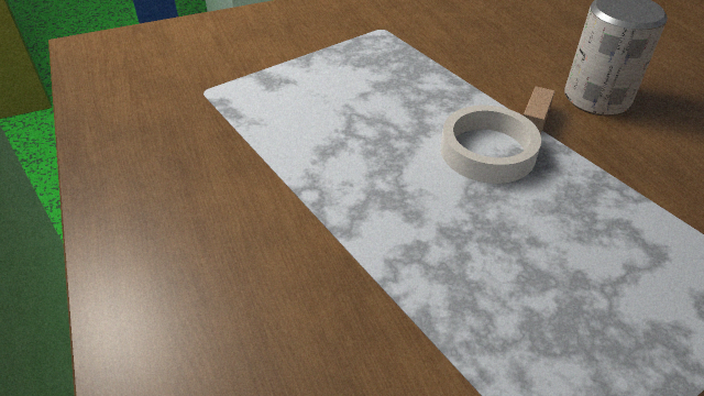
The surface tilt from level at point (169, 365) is 0 deg.
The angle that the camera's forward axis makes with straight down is 46 deg.
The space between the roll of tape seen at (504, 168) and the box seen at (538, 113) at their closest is 0.2 inches.
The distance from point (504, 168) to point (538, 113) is 3.8 inches.
